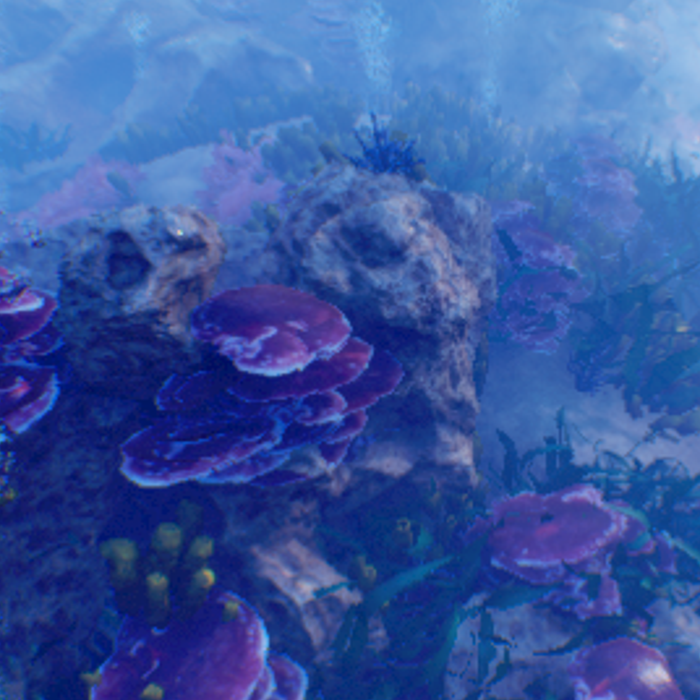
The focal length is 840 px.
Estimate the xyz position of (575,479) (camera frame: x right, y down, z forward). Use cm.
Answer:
(187, 105, 662)

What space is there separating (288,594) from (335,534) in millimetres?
558

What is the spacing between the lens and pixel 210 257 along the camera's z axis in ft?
16.7

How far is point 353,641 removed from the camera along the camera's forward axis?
5.35 m

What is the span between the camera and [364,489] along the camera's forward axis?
6.20 meters

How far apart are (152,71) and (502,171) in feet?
23.3

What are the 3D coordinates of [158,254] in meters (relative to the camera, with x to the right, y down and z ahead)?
(-1.02, -0.53, 4.83)

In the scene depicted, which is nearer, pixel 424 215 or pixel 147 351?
pixel 147 351

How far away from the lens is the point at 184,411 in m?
5.20

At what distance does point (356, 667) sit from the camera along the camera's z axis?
17.9ft

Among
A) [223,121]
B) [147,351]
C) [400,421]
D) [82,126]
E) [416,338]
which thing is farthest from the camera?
[82,126]

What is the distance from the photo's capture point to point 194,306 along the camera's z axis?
5.15m

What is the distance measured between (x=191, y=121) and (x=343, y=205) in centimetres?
843

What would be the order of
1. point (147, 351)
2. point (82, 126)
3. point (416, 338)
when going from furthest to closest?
point (82, 126)
point (416, 338)
point (147, 351)

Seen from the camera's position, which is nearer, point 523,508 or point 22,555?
point 22,555

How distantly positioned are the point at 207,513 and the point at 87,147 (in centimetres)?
1128

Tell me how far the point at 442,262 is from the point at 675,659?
10.7 ft

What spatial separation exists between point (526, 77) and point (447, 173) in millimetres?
7881

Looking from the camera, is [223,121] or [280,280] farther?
[223,121]

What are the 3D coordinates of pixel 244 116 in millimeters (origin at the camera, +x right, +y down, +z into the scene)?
(-1567, -3709, 13517)

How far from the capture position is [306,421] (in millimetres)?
5071

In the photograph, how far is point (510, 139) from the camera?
13844mm

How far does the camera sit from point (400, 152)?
6860 mm
